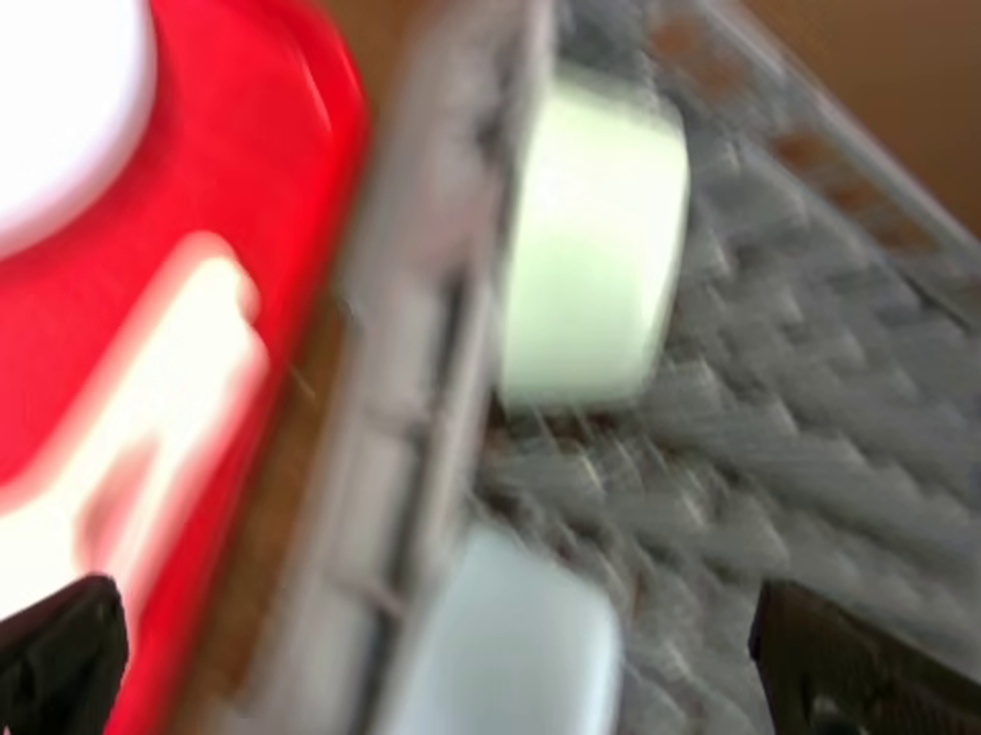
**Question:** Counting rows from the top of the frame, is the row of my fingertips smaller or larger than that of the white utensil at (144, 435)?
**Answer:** larger

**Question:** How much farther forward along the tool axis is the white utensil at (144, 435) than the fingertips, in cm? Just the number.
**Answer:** 11.5

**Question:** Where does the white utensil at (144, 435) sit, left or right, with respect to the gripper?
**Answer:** left

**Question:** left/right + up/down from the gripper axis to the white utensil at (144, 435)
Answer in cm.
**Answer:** left 9.7 and down 4.0

